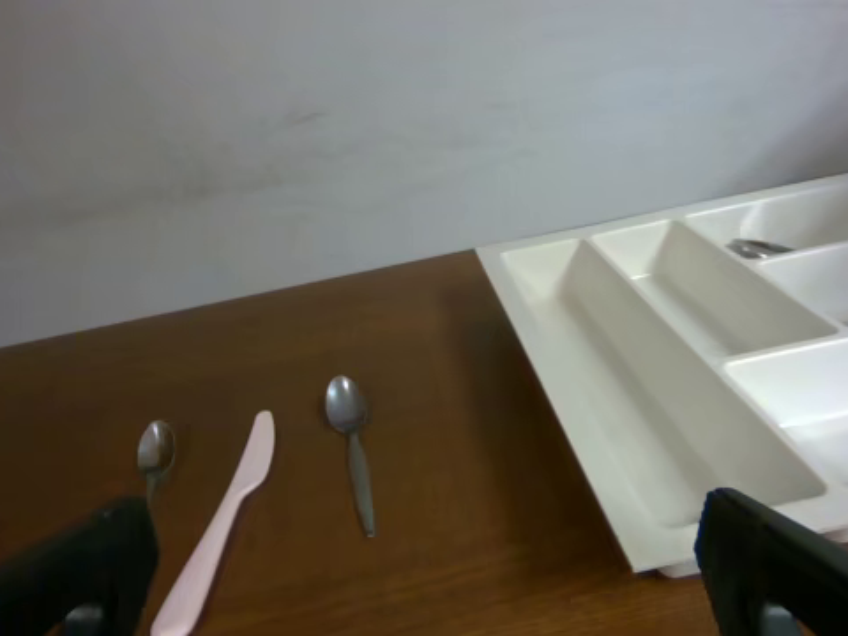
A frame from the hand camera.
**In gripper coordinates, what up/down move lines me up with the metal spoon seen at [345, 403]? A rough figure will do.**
down: 16 centimetres

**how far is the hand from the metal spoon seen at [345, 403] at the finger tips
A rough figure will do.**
31 centimetres

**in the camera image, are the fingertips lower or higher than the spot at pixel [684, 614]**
higher

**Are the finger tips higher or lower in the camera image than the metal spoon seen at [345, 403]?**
lower

